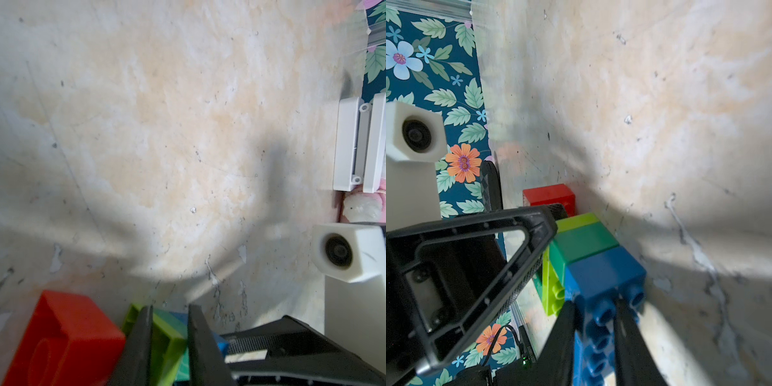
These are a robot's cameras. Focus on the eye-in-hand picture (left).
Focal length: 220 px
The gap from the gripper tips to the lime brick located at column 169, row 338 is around 1.3 cm.
